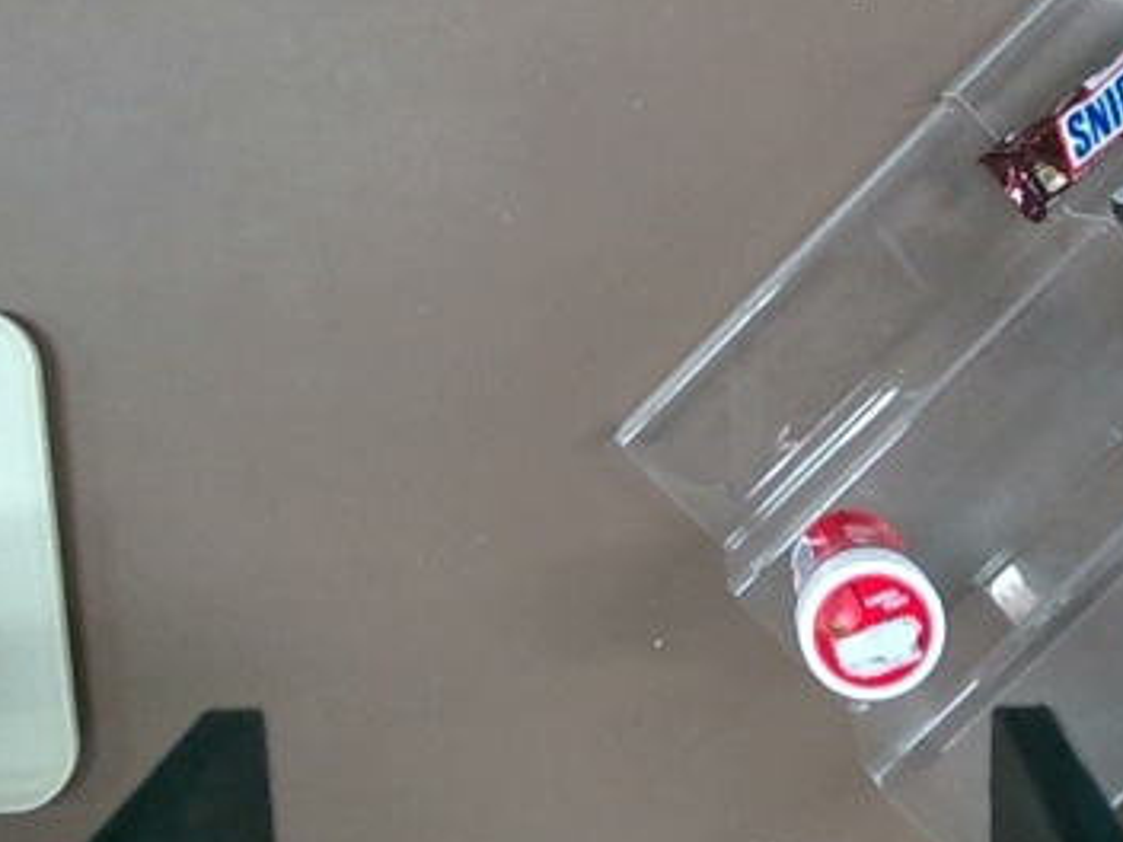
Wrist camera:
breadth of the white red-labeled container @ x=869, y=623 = 4.8 centimetres
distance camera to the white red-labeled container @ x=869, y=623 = 41.5 centimetres
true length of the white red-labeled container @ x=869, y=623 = 6.8 centimetres
